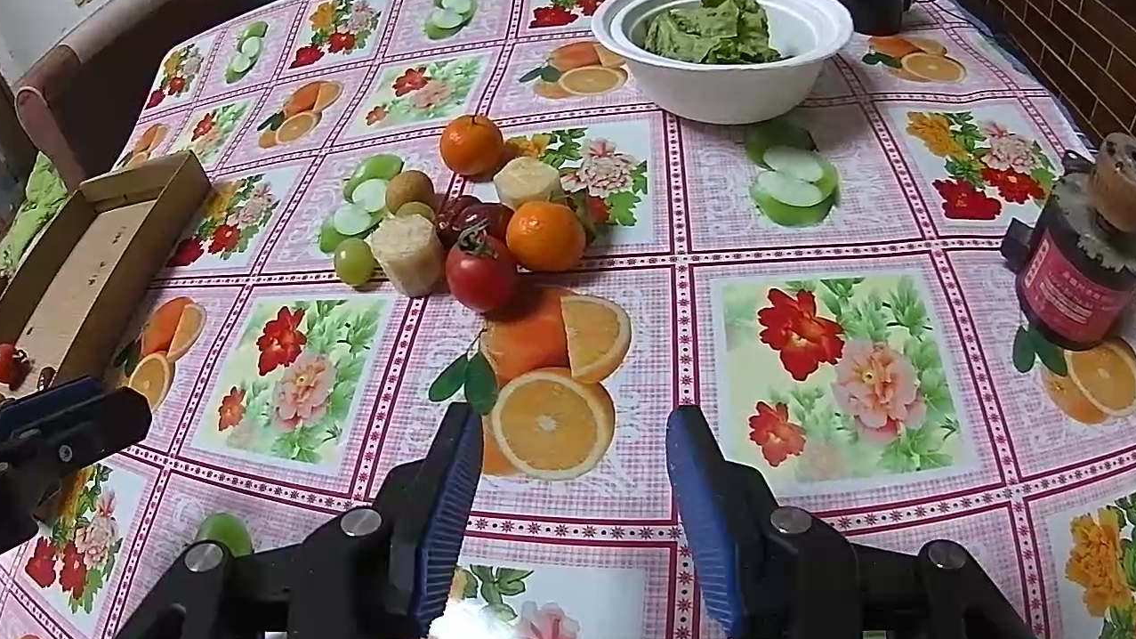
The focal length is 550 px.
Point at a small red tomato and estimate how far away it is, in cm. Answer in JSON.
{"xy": [479, 264], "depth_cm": 22.3}
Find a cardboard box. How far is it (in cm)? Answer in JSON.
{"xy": [103, 224], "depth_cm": 38.2}
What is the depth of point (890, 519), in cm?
14.9
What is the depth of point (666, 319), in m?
0.23
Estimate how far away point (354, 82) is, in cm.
43.0
